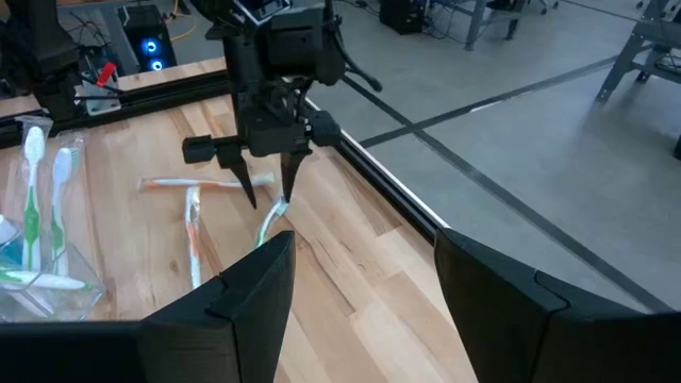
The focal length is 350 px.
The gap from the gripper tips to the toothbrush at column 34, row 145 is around 354 millimeters.
